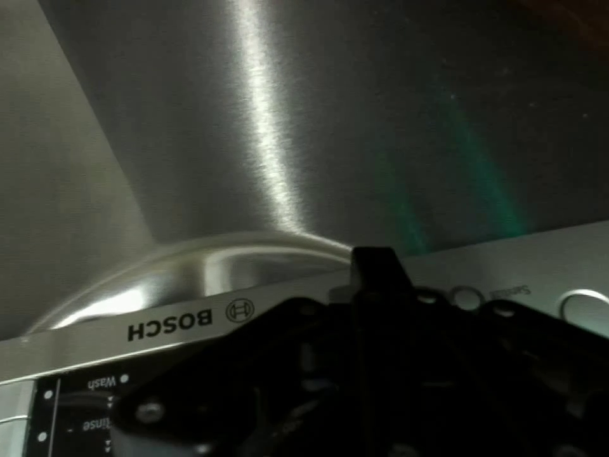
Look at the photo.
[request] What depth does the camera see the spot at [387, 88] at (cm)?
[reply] Approx. 33.3 centimetres.
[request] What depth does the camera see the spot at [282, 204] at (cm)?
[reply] Approx. 25.4 centimetres.
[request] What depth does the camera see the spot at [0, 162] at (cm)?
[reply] Approx. 31.4 centimetres.
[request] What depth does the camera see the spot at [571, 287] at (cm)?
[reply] Approx. 18.5 centimetres.
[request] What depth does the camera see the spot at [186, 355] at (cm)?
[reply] Approx. 17.5 centimetres.
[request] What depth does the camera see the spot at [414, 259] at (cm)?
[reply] Approx. 19.8 centimetres.
